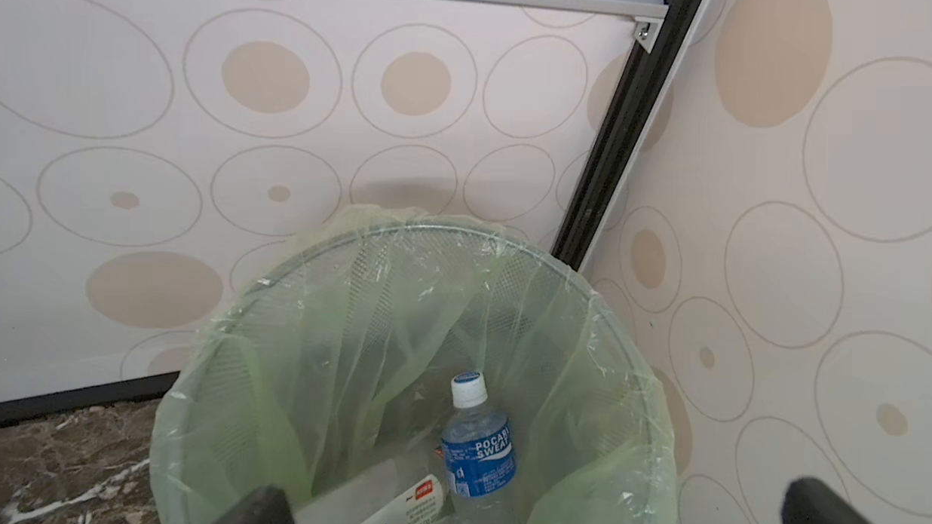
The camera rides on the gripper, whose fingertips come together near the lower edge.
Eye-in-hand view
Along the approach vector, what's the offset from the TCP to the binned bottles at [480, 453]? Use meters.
0.247 meters
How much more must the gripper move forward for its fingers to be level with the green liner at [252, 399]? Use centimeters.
16.6 centimeters
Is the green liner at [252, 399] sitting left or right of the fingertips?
left
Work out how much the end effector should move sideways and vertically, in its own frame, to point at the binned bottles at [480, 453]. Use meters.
left 0.046 meters, down 0.280 meters
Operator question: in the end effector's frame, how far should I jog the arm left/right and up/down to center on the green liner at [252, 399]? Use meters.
left 0.168 meters, down 0.139 meters
